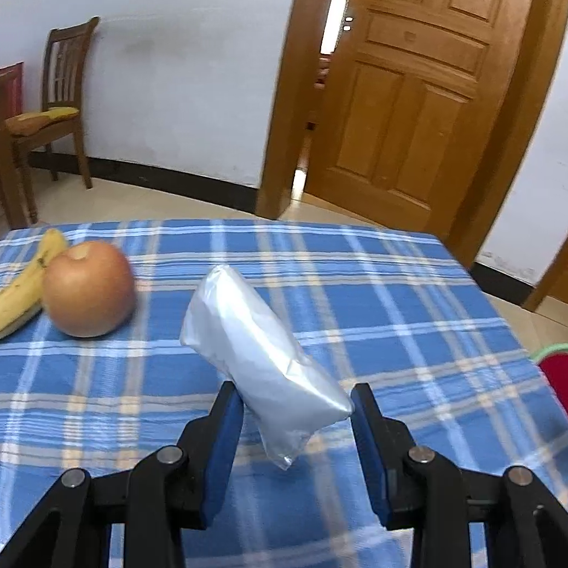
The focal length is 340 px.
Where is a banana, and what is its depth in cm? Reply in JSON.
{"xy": [15, 299], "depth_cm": 18.6}
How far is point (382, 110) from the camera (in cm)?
130.9
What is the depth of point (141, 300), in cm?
25.2
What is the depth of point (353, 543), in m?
0.152
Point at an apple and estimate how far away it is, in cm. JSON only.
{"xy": [90, 291], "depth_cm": 18.3}
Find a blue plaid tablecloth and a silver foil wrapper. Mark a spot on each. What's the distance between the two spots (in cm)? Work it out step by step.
Blue plaid tablecloth: at (403, 316), depth ~ 30.2 cm
Silver foil wrapper: at (258, 359), depth ~ 10.8 cm
Difference in the image plane ~ 10.9 cm
Depth difference = 30.2 - 10.8 = 19.4 cm
Distance = sqrt(difference in the image plane**2 + depth difference**2) = sqrt(10.9**2 + 19.4**2) = 22.3 cm
